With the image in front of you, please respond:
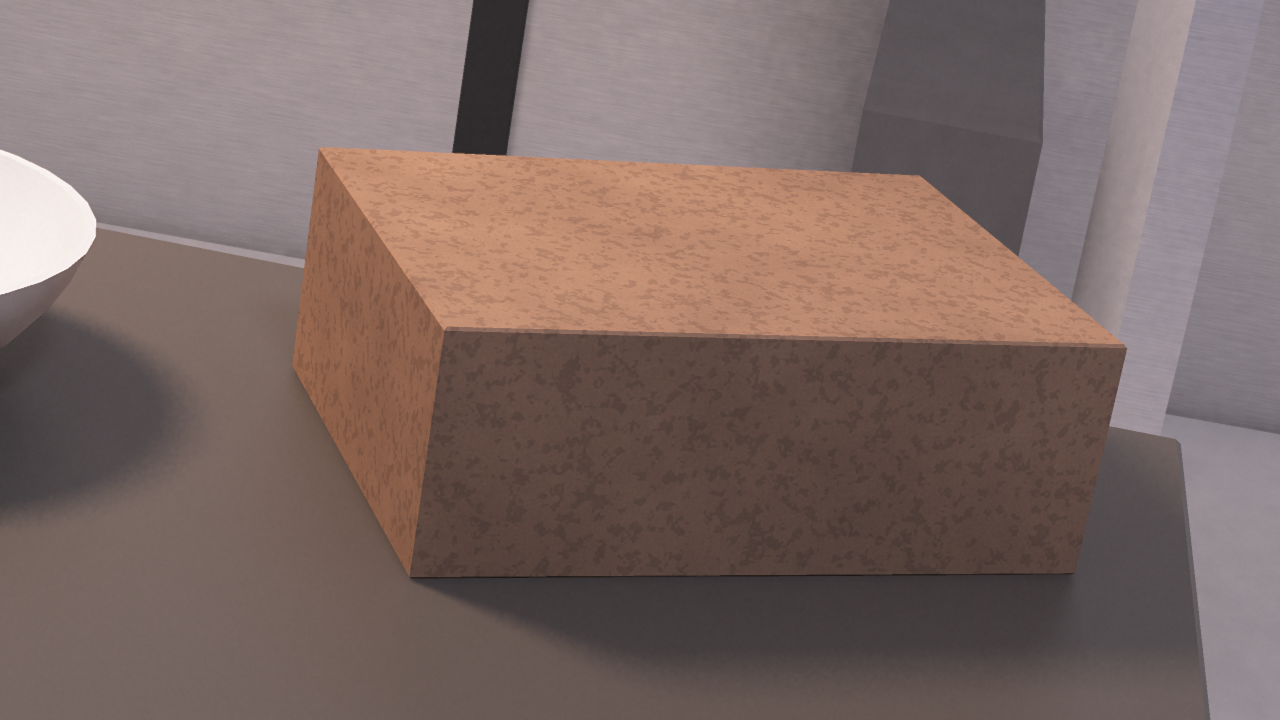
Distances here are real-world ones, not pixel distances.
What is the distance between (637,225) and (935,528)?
11.7cm

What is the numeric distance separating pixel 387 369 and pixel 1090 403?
0.613 ft

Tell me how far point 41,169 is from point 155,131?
220.1 cm

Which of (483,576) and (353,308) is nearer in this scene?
(483,576)

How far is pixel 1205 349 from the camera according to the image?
298.6cm

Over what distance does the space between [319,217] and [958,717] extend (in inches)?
9.41

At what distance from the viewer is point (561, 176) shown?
829mm

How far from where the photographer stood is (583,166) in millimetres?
841

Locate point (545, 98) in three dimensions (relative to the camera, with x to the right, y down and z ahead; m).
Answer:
(-0.096, -0.266, 2.956)

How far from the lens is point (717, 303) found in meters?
0.749

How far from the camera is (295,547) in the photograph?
2.407 feet

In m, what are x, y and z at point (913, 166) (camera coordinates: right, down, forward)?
(0.201, -0.142, 2.130)

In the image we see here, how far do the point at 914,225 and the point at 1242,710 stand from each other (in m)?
1.639

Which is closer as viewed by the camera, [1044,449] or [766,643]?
[766,643]

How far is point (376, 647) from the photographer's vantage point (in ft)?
2.264

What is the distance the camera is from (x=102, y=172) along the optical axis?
9.929 feet

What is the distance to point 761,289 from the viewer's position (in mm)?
765

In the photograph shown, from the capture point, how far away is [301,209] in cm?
302.1

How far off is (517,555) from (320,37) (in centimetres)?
227.2

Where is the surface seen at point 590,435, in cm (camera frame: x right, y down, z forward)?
(-1.2, 1.9, 72.7)

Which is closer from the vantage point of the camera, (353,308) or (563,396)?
(563,396)
